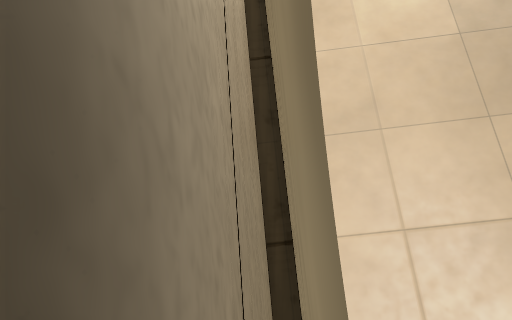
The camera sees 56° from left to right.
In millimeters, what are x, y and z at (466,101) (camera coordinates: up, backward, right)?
(165, -1372, 595)

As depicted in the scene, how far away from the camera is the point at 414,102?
4.554ft

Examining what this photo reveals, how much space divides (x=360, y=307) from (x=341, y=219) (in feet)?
0.731

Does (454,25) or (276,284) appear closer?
(276,284)

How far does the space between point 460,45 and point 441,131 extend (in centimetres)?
31.2

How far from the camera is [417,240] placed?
120.7 cm

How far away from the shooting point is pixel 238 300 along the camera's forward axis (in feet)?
1.806

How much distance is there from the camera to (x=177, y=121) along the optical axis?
331mm

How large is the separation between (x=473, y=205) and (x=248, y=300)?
0.807 metres

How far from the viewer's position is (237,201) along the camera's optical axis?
2.182 ft

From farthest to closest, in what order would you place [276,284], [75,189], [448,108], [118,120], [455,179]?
[448,108]
[455,179]
[276,284]
[118,120]
[75,189]

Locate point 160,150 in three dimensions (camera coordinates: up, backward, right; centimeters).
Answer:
(0.5, -27.5, -5.4)

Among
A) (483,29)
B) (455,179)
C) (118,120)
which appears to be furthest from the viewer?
(483,29)

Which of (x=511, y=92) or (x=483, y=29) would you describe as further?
(x=483, y=29)

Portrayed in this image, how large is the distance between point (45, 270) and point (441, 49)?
1.509m

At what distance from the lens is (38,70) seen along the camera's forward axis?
5.61 inches

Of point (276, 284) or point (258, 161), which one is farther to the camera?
point (258, 161)

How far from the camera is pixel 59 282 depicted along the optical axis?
0.141 m

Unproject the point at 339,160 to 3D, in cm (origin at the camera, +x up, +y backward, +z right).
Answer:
(-0.1, -132.9, 22.9)

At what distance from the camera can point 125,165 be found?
211mm

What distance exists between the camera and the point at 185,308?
29.1cm

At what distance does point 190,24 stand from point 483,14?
135.7 centimetres

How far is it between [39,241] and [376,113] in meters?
1.324
